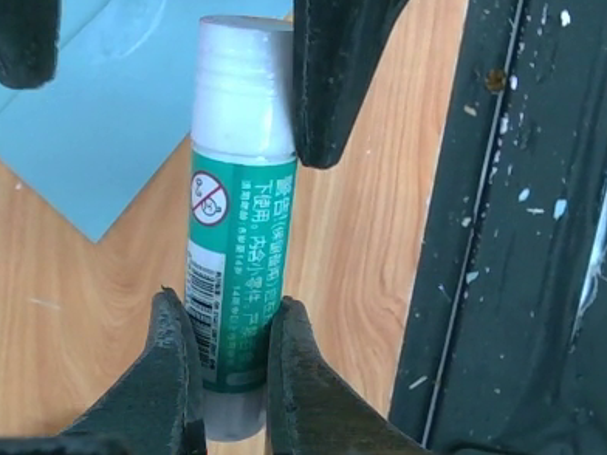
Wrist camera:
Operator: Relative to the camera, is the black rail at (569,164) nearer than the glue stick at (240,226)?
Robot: No
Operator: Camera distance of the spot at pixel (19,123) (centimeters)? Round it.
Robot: 38 centimeters
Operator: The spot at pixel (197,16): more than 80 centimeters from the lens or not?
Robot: No
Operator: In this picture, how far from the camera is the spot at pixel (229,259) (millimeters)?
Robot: 118 millimeters
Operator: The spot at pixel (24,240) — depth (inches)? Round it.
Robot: 15 inches
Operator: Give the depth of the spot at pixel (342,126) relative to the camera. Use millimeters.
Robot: 112 millimeters
